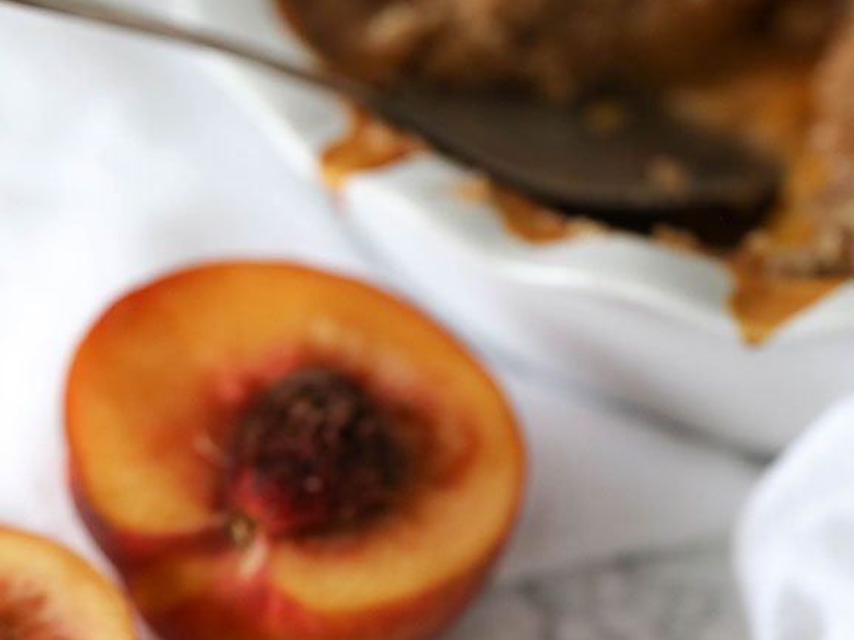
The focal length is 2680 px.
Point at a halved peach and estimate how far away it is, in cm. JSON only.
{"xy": [288, 469], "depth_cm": 41.2}
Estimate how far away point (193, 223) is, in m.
0.495
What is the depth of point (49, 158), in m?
0.505
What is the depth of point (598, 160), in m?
0.504
